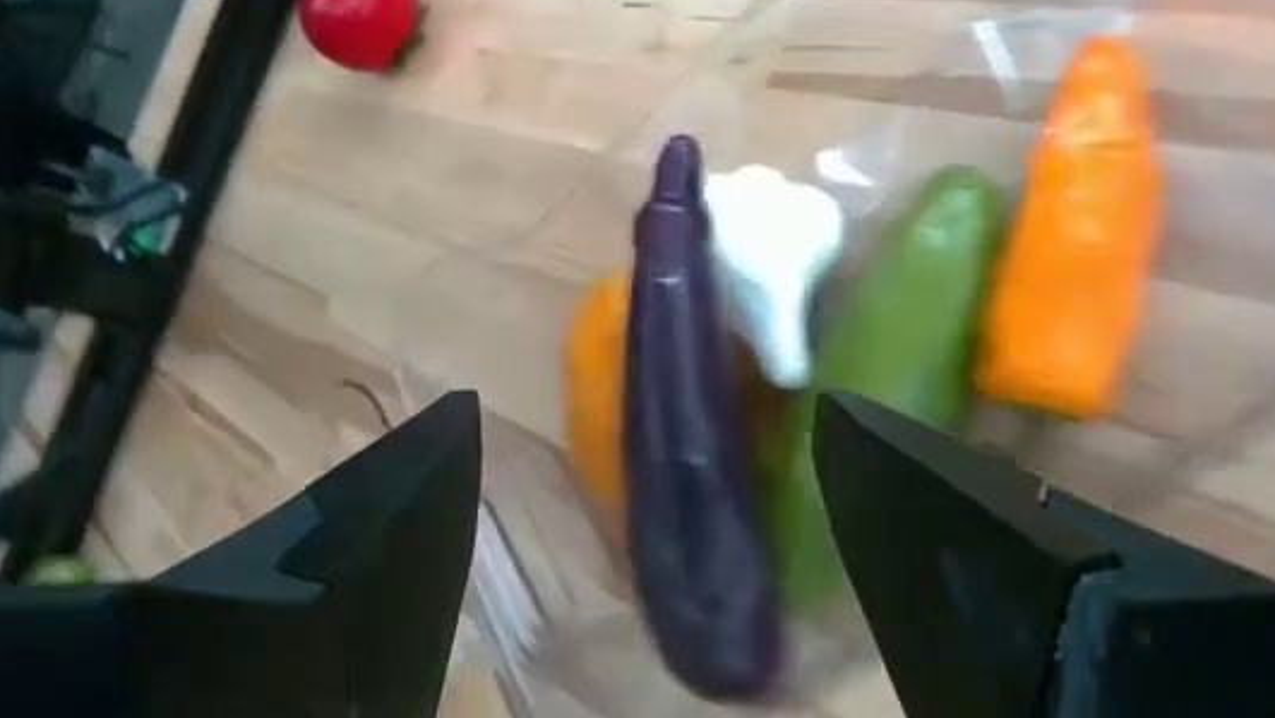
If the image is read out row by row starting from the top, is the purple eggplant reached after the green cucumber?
yes
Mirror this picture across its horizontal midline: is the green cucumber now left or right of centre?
right
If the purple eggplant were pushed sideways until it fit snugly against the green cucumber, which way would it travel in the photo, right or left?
right
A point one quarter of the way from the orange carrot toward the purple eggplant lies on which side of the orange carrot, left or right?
left
